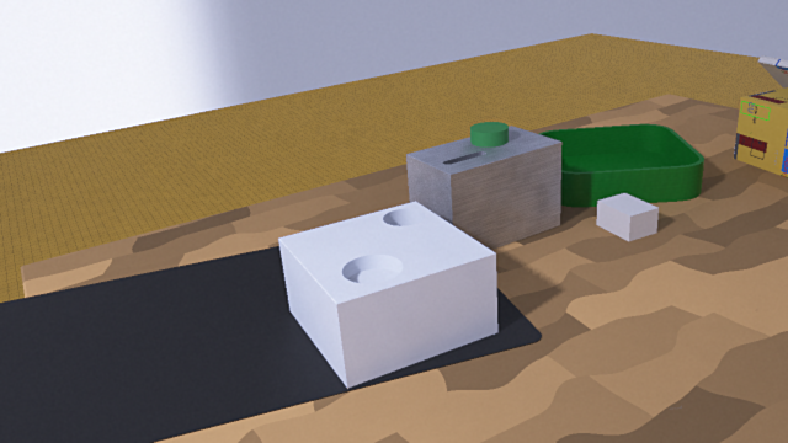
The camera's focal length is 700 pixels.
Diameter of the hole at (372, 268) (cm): 3.5 cm
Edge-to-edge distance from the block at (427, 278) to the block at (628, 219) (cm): 15.0 cm
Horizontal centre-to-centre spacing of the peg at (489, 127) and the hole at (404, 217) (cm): 12.1 cm
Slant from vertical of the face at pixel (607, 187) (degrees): 0 degrees
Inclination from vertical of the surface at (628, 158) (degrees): 89 degrees
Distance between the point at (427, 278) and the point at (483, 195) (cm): 13.6 cm
